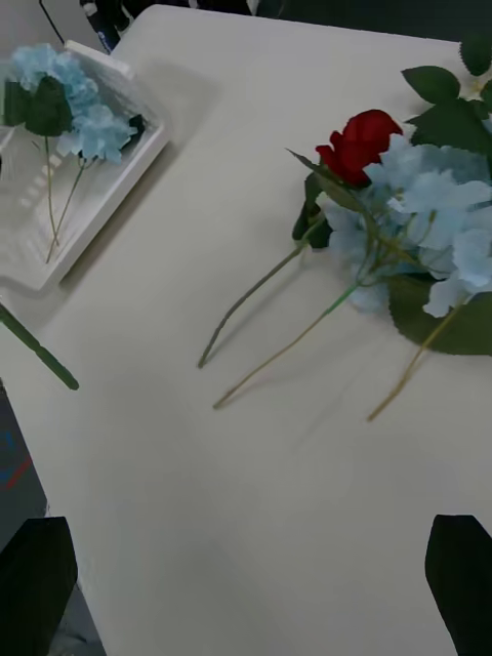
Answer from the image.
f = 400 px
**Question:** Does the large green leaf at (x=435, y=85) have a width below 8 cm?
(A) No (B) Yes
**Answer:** B

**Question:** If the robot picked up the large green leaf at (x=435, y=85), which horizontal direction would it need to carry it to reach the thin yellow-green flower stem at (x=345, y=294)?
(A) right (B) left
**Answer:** B

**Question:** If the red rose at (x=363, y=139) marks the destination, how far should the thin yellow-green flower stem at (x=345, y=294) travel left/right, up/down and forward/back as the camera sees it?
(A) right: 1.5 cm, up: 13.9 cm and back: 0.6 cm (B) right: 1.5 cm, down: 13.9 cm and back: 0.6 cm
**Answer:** A

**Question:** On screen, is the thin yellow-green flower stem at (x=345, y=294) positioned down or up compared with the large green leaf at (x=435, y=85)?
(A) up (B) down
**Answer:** B

